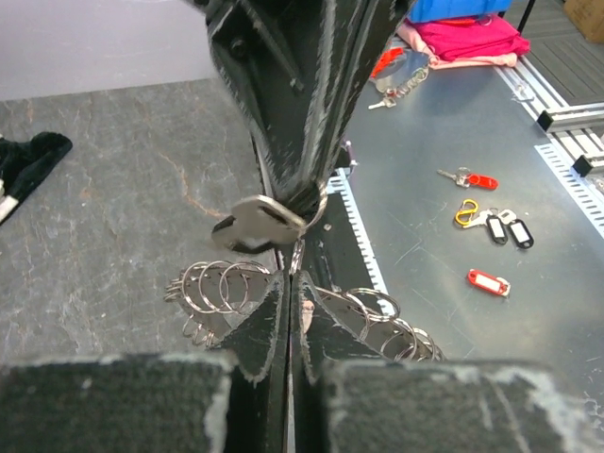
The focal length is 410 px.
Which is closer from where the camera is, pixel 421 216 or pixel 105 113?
pixel 421 216

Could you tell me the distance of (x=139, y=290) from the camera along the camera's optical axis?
52.0 cm

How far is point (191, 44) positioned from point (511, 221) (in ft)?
2.11

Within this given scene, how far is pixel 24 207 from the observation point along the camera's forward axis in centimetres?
59.1

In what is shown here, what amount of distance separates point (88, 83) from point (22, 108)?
0.12m

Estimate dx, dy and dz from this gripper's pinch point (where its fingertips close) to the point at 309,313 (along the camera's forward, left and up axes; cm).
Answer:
(-4.7, -0.6, -0.3)

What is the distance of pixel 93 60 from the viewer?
75.0 centimetres

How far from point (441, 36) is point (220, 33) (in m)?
0.80

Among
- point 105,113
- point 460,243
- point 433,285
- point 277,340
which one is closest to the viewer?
point 277,340

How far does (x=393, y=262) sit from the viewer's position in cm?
55.4

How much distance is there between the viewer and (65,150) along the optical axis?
0.65 m

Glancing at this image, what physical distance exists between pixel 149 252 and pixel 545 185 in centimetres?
60.7

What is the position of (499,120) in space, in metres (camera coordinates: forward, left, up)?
(0.735, -0.355, 0.191)

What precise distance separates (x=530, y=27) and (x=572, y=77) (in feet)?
1.75

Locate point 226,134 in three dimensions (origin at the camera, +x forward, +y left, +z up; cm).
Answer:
(69.5, 12.9, 15.7)

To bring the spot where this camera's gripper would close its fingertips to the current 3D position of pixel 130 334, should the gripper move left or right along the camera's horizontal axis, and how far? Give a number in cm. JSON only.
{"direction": "left", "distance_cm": 20.2}

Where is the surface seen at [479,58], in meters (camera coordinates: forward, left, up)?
(0.824, -0.358, 0.338)

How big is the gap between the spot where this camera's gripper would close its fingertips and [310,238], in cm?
42.3

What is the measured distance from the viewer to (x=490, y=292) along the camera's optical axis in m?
0.53

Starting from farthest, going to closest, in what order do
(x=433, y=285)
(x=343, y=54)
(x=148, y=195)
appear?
(x=148, y=195) > (x=433, y=285) > (x=343, y=54)

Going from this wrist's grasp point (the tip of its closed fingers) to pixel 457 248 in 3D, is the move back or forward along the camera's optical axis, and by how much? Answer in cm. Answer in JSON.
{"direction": "forward", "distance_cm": 42.0}

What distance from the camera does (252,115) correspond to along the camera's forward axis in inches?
5.89

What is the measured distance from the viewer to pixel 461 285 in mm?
536

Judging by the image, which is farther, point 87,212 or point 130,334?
point 87,212

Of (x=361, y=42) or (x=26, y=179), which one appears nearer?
(x=361, y=42)

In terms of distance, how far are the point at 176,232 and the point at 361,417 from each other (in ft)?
1.88

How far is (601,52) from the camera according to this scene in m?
2.40
